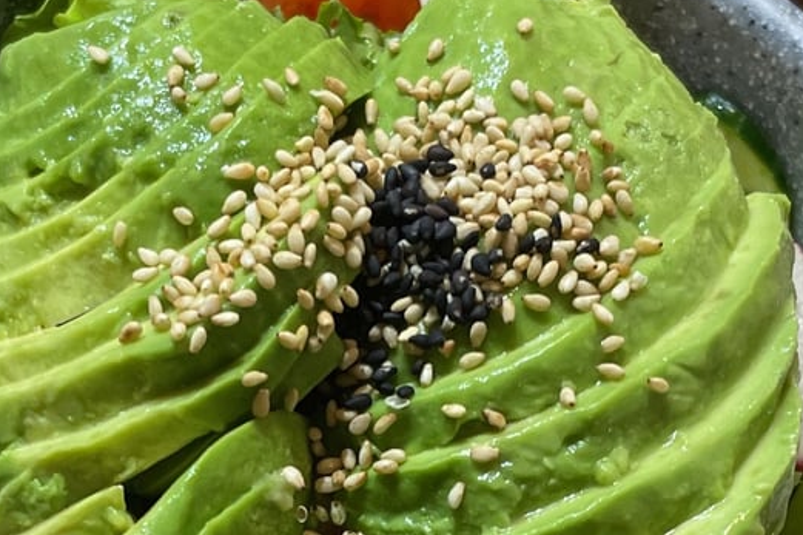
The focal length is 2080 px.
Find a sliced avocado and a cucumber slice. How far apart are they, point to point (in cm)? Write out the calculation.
Sliced avocado: at (574, 415), depth: about 26.9 cm
Cucumber slice: at (748, 147), depth: about 33.8 cm
Difference in the image plane: about 5.8 cm
Depth difference = 33.8 - 26.9 = 6.9 cm
Straight-line distance = sqrt(difference in the image plane^2 + depth difference^2) = sqrt(5.8^2 + 6.9^2) = 9.0 cm
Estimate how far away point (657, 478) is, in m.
0.27
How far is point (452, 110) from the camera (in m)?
0.28
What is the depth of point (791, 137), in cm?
33.7
